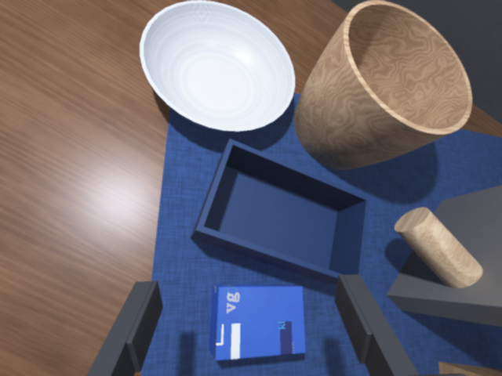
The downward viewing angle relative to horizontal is 65 deg.
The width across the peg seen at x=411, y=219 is 3 cm.
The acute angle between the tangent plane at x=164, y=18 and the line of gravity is 26 deg.
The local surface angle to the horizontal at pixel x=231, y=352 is 0 deg.
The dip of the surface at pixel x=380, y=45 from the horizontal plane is 86 deg.
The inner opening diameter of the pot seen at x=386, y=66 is 13 cm.
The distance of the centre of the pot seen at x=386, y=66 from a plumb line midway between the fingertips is 24 cm.
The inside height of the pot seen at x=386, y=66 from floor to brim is 11 cm.
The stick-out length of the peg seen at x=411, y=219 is 7 cm.
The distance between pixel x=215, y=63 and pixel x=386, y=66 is 20 cm.
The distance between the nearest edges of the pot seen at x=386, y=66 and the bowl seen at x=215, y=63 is 1 cm.
